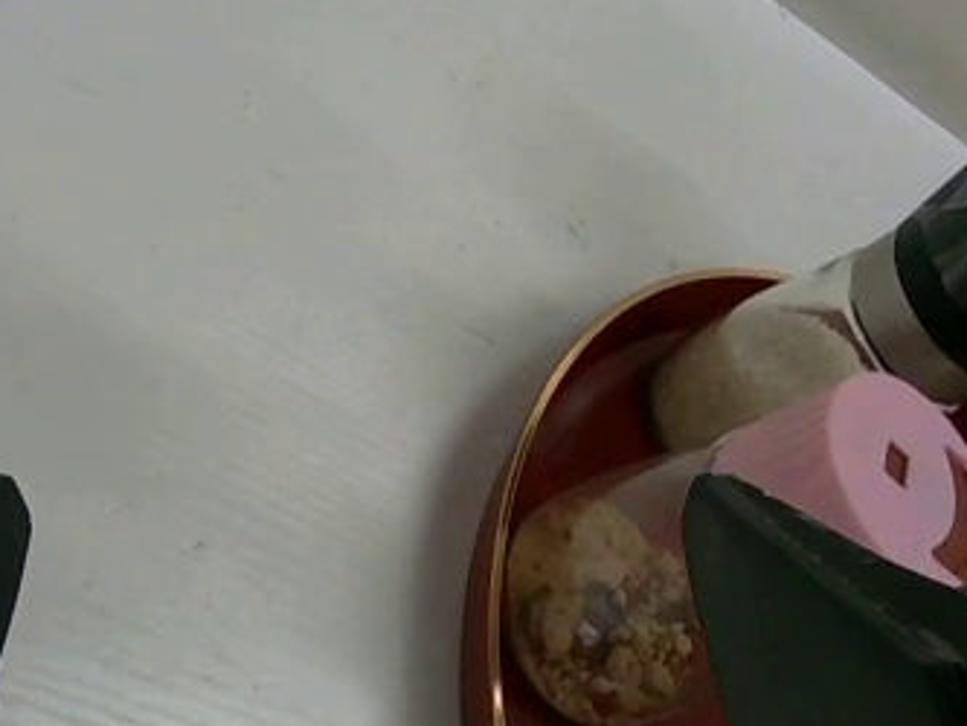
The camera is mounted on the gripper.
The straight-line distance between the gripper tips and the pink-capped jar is 120 millimeters.
